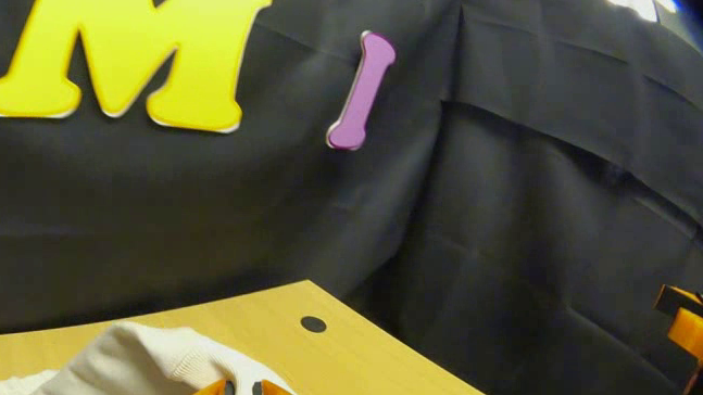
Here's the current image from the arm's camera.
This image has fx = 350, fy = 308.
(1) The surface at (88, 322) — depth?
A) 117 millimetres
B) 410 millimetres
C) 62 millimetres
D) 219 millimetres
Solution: B)
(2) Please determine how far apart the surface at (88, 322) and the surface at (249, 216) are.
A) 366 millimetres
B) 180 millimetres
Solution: A)
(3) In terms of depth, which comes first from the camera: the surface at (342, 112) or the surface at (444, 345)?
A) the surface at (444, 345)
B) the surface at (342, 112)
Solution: B)
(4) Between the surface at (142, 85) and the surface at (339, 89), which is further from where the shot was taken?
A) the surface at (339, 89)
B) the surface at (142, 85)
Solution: A)
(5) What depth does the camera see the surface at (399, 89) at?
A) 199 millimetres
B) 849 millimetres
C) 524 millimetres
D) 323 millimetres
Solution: B)
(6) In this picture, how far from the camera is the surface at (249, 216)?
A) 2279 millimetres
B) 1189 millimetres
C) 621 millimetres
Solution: C)
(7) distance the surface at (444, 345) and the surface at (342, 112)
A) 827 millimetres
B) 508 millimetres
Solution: A)
